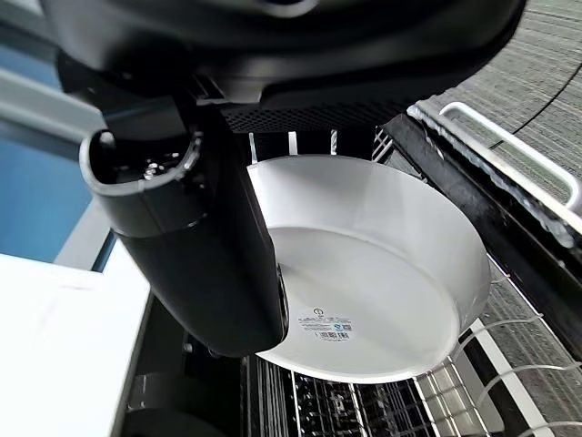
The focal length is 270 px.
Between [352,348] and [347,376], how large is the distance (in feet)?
0.128

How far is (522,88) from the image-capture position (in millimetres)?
775

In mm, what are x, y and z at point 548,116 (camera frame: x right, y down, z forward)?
(667, -282, 700)

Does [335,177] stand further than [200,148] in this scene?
Yes

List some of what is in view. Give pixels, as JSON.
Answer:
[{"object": "plate", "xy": [374, 273]}]

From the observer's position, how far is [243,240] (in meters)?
0.062

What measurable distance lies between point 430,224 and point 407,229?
0.013m

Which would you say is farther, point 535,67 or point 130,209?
point 535,67

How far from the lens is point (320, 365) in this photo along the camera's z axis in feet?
0.593

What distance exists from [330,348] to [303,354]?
0.064 ft

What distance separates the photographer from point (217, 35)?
0.041 metres

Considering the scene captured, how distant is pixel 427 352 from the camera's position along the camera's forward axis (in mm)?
151

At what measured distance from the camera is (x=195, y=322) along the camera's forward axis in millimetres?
74

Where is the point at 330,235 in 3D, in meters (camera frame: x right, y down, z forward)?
(0.014, 0.003, 0.095)

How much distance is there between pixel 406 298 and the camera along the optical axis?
12.2 cm

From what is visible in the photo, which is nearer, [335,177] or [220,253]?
[220,253]

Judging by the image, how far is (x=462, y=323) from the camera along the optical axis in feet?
0.436

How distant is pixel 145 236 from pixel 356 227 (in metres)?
0.066
